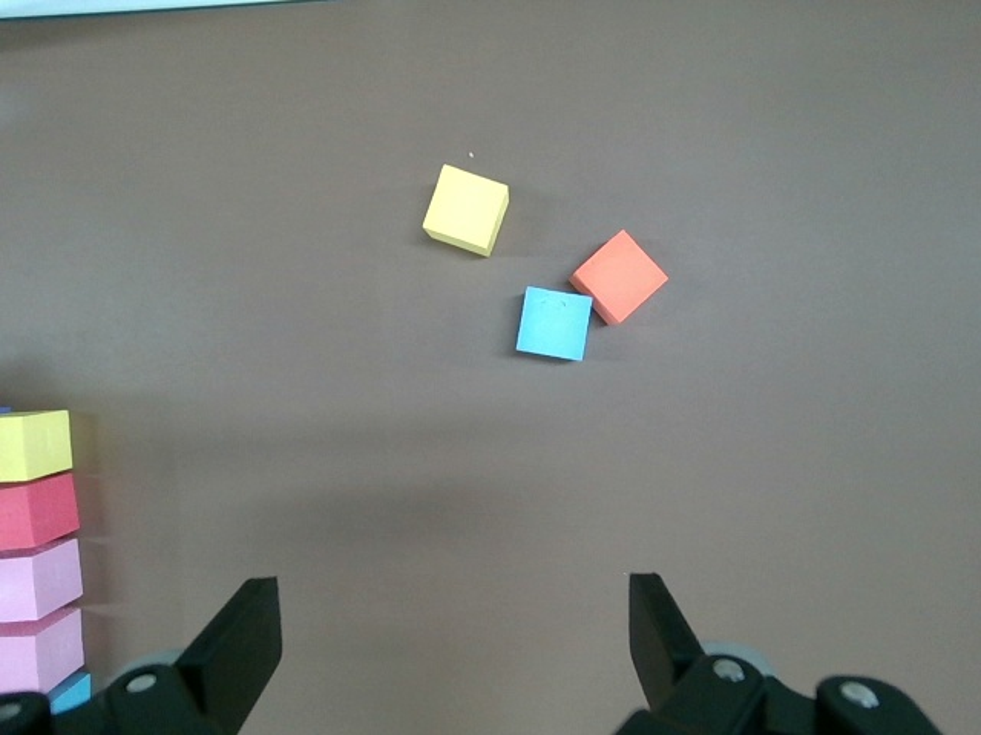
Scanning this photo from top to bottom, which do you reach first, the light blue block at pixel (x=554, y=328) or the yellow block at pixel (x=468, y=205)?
the yellow block

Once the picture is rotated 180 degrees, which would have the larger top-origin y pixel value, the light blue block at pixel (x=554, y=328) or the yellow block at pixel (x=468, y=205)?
the yellow block

